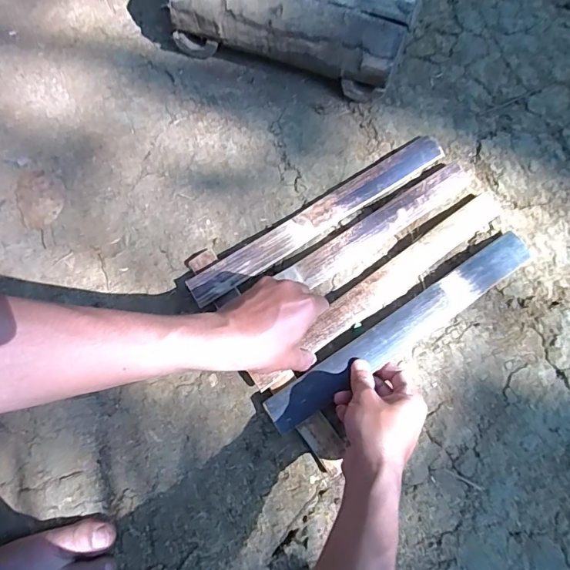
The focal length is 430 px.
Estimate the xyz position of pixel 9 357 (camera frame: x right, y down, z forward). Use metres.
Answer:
(-0.174, 0.046, 0.272)

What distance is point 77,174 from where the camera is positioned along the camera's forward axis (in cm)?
54.6

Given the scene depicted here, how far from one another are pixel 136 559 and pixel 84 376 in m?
0.252

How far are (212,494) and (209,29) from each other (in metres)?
0.548

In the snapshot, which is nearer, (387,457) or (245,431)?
(387,457)

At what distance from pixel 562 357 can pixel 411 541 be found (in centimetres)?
26.5

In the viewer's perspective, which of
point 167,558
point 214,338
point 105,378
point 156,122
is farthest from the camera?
point 156,122

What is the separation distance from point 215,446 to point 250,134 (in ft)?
1.258

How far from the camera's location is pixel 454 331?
0.496 m

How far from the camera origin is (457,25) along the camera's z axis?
60.7 centimetres

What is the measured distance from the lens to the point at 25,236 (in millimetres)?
523

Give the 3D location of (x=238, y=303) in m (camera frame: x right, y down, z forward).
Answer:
(-0.043, 0.017, 0.393)

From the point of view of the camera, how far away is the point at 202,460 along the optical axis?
18.25 inches

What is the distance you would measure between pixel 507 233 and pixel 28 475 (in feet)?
1.961

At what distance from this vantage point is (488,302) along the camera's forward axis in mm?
506

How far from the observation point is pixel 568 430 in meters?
0.477

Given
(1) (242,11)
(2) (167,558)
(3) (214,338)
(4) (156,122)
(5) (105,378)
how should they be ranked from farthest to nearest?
(4) (156,122) > (1) (242,11) > (2) (167,558) > (3) (214,338) > (5) (105,378)

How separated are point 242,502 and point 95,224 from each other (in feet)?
1.205

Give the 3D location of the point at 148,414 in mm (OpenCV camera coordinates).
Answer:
(-151, 143, 474)

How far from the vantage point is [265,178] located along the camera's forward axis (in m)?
0.541

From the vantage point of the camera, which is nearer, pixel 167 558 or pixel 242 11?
pixel 167 558

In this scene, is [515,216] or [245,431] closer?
[245,431]

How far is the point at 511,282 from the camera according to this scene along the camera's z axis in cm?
50.8
